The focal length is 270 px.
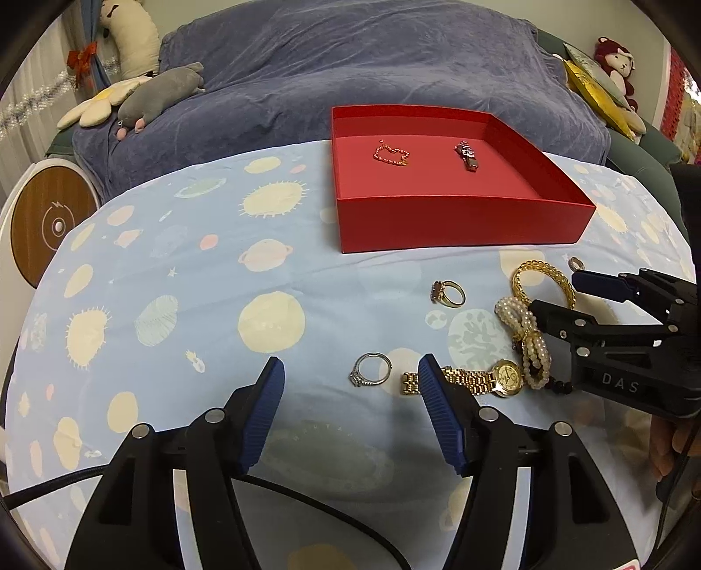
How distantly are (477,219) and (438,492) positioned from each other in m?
0.180

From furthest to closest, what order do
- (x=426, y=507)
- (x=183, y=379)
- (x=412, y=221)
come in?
(x=412, y=221)
(x=183, y=379)
(x=426, y=507)

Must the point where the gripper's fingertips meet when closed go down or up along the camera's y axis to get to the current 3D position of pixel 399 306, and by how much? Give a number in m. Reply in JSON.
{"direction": "up", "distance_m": 0.027}

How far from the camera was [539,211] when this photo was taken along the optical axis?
0.174 meters

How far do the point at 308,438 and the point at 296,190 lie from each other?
23.0cm

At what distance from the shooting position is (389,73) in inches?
27.03

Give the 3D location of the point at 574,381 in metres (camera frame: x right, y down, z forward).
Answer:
(0.133, 0.052, 0.116)

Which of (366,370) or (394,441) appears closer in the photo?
(394,441)

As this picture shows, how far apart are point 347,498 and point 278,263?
165mm

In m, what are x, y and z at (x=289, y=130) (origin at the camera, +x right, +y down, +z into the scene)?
(-0.189, -0.490, 0.691)

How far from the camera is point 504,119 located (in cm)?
66.2

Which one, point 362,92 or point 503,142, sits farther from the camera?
point 362,92

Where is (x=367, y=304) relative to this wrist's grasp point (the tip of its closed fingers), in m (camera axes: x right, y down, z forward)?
(0.010, -0.028, 0.045)

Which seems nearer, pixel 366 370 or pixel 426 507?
pixel 426 507

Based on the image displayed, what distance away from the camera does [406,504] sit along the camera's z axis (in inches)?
4.06

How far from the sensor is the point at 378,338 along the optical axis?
0.161 m

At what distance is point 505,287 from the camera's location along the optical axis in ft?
0.588

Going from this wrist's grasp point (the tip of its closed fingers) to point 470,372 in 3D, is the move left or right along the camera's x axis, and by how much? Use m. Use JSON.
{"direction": "right", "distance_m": 0.069}

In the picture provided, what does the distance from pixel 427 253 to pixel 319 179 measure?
151mm

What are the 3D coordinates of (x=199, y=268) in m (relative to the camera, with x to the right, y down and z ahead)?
(-0.131, -0.023, 0.204)

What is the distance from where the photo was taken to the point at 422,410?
134 millimetres

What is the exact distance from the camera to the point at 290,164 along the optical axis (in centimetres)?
30.1

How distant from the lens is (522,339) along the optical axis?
145mm

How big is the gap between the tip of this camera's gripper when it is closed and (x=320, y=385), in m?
0.028

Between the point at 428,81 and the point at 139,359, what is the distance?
0.967 meters

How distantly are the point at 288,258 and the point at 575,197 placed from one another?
28.3 cm

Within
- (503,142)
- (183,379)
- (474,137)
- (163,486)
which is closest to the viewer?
(163,486)
